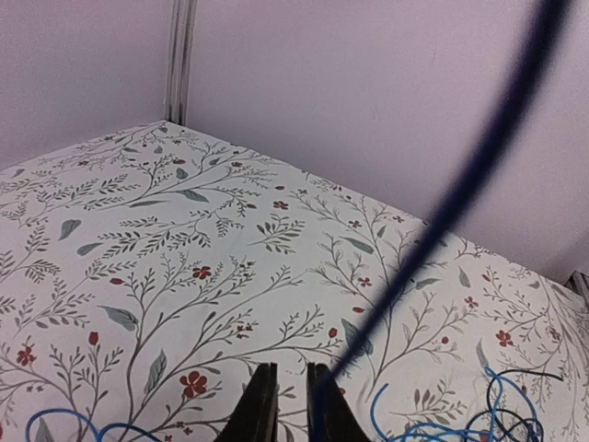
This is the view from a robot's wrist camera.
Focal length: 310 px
Q: How much further from the lens than the spot at 219,267 is the spot at 243,110 in cm?
A: 27 centimetres
Q: Need the closer of the spot at 297,16 and the spot at 337,361 to the camera.
A: the spot at 337,361
Q: Give me the depth of the spot at 399,235. [cm]
A: 32 centimetres
Q: Find the depth of the spot at 510,401. [cm]
A: 15 centimetres
Q: If I'm looking through this camera, how far away is the spot at 467,326 in cm?
A: 21 centimetres
Q: What is the Euclidean distance between the spot at 243,110 and the spot at 510,401 in cm?
A: 51 centimetres
